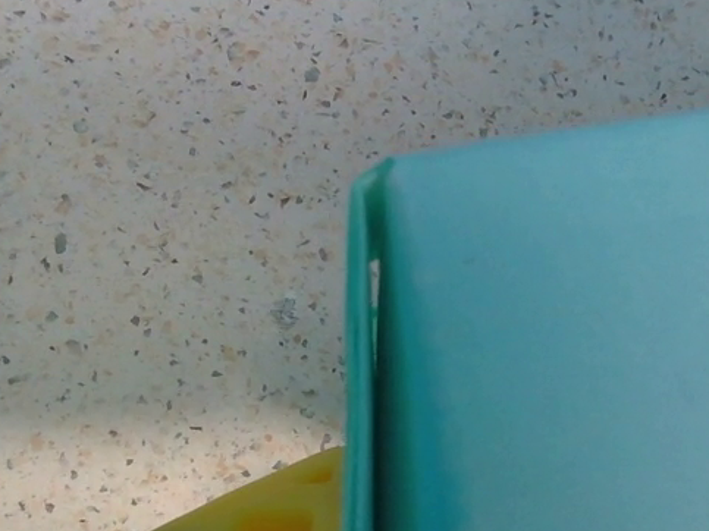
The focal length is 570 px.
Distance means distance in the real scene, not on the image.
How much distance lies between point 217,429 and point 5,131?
0.102 metres

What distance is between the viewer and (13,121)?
163mm

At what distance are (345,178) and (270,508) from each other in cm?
11.3

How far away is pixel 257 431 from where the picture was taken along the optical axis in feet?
0.508

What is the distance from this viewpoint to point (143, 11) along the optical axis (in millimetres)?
170

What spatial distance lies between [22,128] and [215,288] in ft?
0.230

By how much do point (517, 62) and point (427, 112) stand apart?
34 mm

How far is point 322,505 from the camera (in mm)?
70

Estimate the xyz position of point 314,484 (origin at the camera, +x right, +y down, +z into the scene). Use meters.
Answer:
(-0.005, 0.030, 0.077)

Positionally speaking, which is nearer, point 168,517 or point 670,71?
point 168,517

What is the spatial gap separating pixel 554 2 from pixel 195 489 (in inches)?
7.15

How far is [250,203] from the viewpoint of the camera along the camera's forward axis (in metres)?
0.164

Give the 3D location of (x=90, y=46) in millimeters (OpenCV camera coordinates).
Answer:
(-76, -63, 167)

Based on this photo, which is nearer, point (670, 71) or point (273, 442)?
point (273, 442)

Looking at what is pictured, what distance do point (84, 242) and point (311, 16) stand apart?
0.307ft

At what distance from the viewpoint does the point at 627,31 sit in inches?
7.18

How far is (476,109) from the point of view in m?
0.174

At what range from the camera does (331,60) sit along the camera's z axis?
17.3cm

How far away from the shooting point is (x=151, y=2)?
6.73 inches

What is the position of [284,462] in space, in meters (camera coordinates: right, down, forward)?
(-0.019, 0.053, 0.154)
